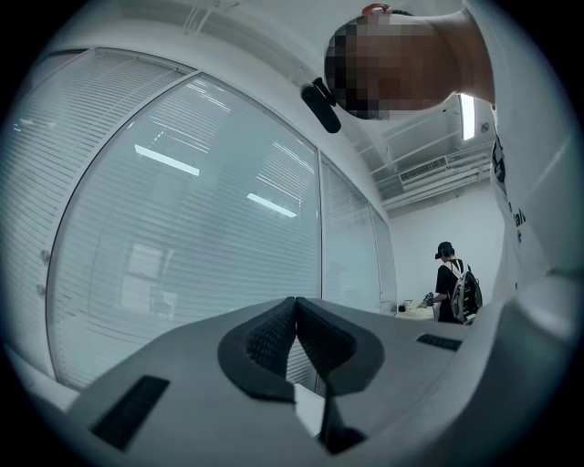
which one closer to camera, the spot at (365,177) or the spot at (348,238)? The spot at (348,238)
For my depth test, please say which of the spot at (332,288) and the spot at (407,257) is the farther object. The spot at (407,257)
Looking at this photo, what's the depth of the spot at (337,298), in m? About 0.740 m
